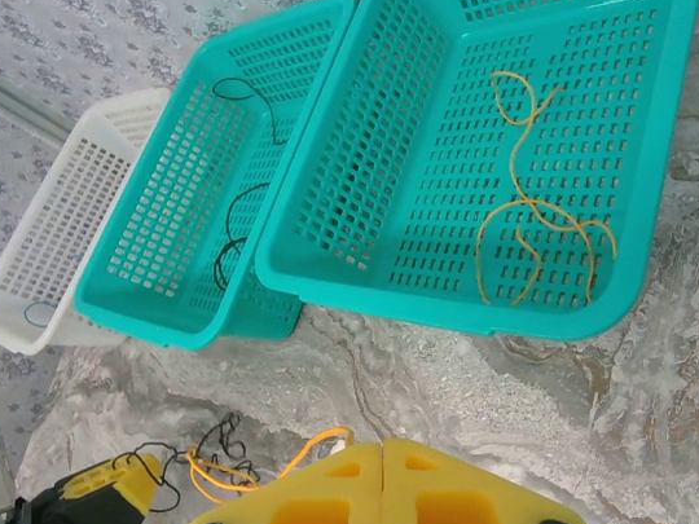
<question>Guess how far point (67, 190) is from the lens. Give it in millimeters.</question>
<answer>769</answer>
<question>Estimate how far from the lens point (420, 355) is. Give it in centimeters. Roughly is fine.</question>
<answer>38</answer>
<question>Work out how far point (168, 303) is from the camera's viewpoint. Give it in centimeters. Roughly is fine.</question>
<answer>59</answer>
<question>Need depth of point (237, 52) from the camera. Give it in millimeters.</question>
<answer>599</answer>
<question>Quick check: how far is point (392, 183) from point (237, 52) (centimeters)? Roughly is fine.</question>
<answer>28</answer>
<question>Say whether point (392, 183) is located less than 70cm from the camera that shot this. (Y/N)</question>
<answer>Y</answer>
